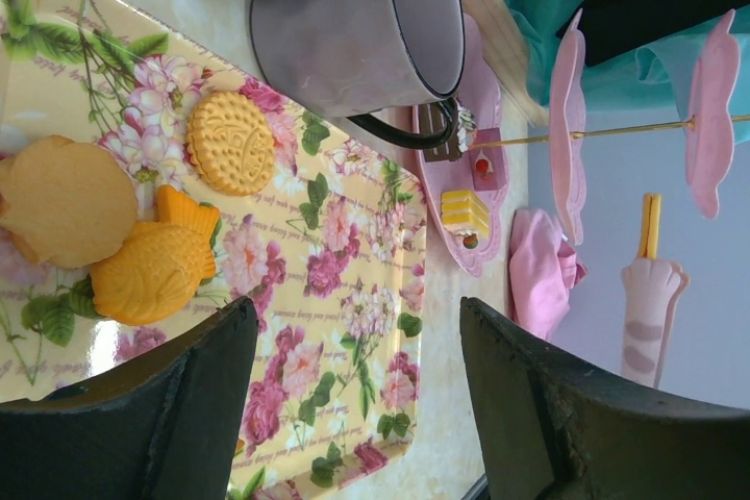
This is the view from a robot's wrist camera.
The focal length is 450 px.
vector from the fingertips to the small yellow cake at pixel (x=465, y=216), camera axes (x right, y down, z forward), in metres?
(0.094, -0.049, 0.247)
